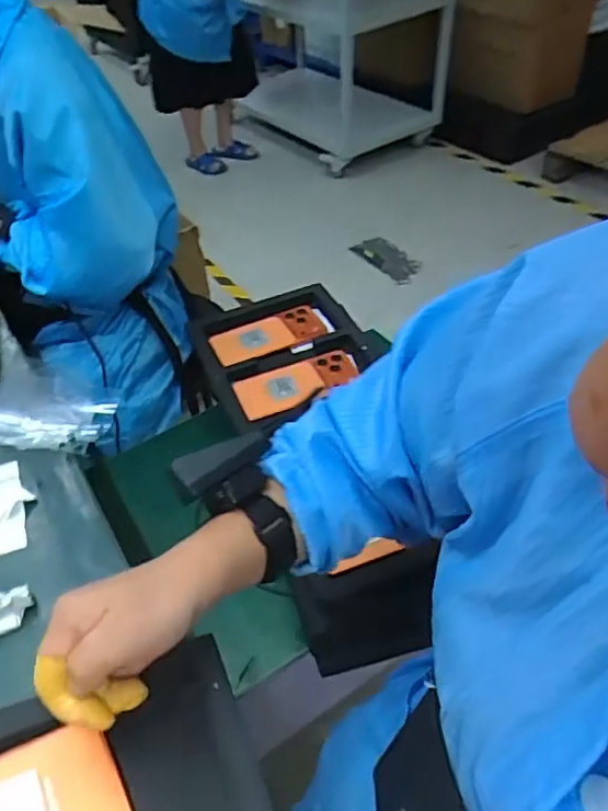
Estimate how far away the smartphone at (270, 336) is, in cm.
89.5
